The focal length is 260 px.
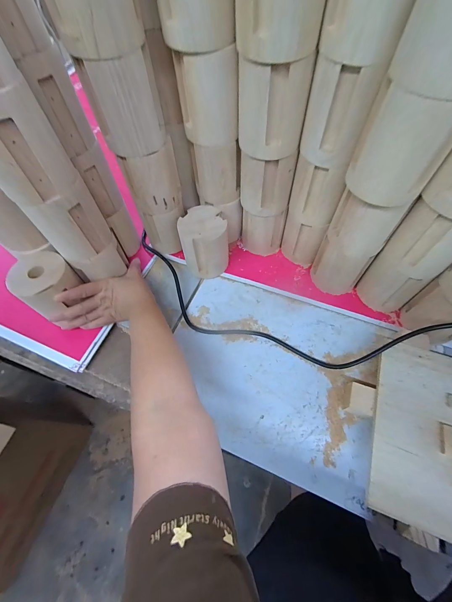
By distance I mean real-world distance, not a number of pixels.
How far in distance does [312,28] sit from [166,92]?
192 millimetres

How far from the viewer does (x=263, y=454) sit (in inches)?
13.47

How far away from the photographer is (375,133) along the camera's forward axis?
244 millimetres

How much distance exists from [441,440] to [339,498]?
142 mm

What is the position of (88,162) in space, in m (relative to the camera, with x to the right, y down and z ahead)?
(-0.190, -0.191, 0.359)

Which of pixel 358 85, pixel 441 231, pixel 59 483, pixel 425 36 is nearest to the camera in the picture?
pixel 425 36

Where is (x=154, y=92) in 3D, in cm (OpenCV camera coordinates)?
(-8.4, -24.4, 30.6)

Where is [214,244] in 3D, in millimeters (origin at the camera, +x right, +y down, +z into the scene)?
(-19, -88, 410)

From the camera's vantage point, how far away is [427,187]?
0.901 ft

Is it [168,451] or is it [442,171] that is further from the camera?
[442,171]

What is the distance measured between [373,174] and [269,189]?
0.148m

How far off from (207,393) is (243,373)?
6.1cm

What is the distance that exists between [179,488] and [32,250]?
1.303 feet

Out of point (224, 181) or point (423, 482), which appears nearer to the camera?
point (423, 482)

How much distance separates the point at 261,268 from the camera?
490 mm

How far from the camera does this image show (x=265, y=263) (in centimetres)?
49.6

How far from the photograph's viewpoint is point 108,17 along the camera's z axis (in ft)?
0.749

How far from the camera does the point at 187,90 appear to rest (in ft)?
1.013

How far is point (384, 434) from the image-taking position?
1.059 ft

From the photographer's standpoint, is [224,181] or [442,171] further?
[224,181]

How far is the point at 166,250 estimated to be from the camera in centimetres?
50.5

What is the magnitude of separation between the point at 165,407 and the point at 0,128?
304 millimetres

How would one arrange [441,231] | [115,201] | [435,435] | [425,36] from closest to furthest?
[425,36], [441,231], [435,435], [115,201]
